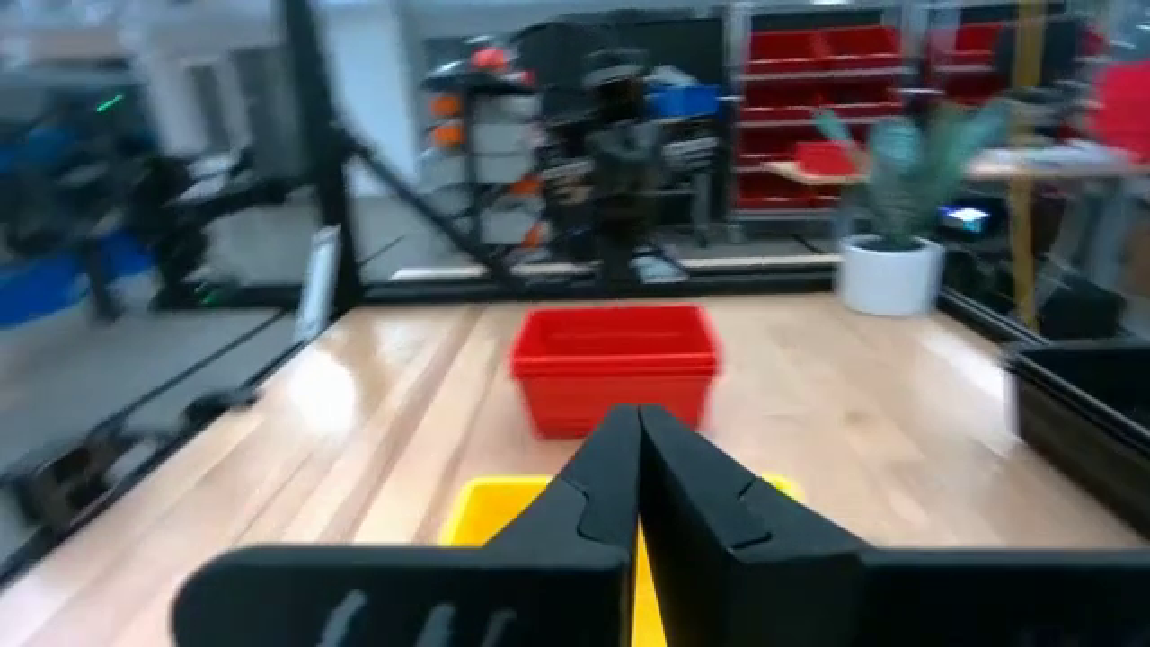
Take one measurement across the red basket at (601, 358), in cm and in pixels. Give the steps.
Physical size ≈ 14.4 cm
Edge pixels: (514, 375), (717, 366)
Apparent size = √((717 - 514)² + (375 - 366)²) = 203 px
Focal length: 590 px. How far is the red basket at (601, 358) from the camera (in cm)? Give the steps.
Depth = focal length × physical size / apparent size = 590 × 14.4 / 203 = 41.9 cm
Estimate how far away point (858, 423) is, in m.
0.437
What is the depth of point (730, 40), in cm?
390.3
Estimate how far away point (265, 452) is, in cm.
44.2
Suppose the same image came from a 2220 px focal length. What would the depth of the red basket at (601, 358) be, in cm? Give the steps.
Depth = focal length × physical size / apparent size = 2220 × 14.4 / 203 = 157.5 cm
